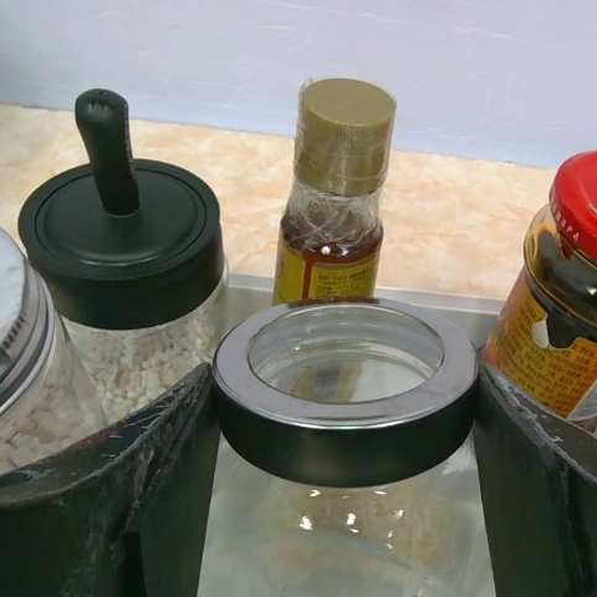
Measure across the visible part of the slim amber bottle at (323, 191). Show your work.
Actual size ≈ 2.8 cm
Edge pixels: (292, 189), (379, 197)
Size in pixels = √((379 − 292)² + (197 − 189)²) = 87 px
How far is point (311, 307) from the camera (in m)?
0.154
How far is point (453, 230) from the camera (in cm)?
37.6
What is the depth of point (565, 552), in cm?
6.0
